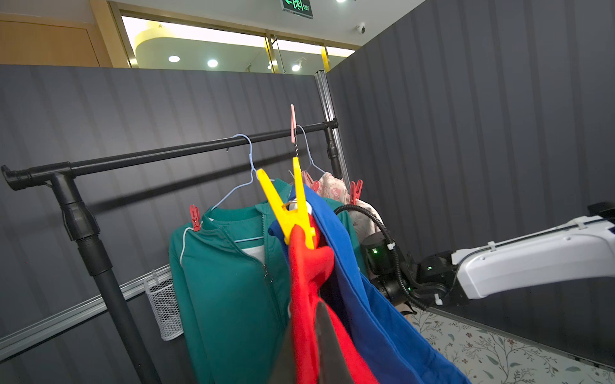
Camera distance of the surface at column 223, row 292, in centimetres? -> 45.5 centimetres
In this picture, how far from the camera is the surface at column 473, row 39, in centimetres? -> 55.4 centimetres
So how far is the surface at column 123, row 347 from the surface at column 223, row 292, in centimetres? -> 29.2 centimetres
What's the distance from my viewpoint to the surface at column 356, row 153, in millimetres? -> 921 millimetres
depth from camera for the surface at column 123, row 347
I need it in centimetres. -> 50.0 centimetres
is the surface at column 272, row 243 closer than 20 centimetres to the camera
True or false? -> false
